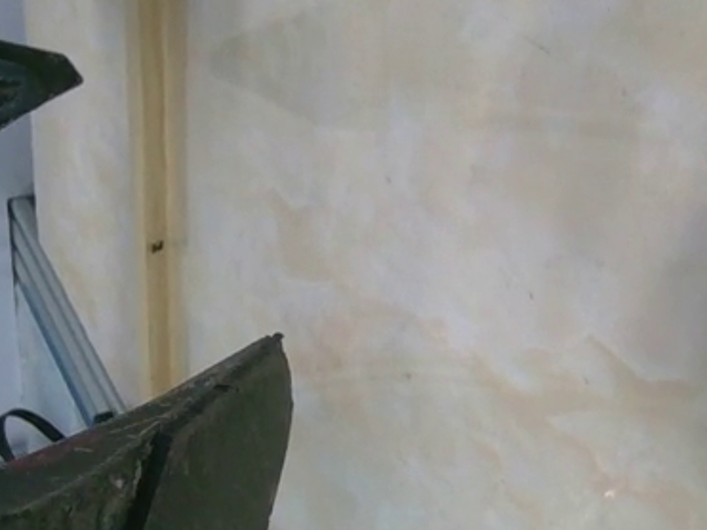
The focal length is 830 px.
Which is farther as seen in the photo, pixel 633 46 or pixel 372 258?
pixel 372 258

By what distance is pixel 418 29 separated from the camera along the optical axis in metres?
0.202

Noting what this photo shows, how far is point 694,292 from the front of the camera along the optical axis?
145mm

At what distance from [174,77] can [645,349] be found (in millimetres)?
239

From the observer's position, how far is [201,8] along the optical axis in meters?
0.312

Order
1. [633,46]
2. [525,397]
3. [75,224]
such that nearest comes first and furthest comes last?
[633,46]
[525,397]
[75,224]

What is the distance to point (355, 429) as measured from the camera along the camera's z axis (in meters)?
0.277

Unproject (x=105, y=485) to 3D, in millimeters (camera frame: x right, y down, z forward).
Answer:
(-24, 22, 91)

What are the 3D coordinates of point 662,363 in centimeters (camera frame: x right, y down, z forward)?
(6.1, 2.0, 15.6)

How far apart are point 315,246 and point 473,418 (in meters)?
0.085

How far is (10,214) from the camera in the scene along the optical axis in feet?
2.247

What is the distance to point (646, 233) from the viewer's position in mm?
153

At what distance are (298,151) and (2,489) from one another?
0.620 feet

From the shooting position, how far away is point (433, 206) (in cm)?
21.3

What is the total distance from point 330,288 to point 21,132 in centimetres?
46.1

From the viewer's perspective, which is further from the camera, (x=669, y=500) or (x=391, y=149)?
(x=391, y=149)

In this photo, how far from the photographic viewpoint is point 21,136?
0.659m

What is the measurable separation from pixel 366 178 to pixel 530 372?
0.077 meters

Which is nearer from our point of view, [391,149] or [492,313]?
[492,313]

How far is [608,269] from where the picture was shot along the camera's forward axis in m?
0.163

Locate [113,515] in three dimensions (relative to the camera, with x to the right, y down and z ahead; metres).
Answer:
(-0.023, 0.025, 0.090)

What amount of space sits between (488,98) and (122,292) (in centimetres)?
33.7

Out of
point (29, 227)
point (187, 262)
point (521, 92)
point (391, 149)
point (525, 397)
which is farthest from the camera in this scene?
point (29, 227)
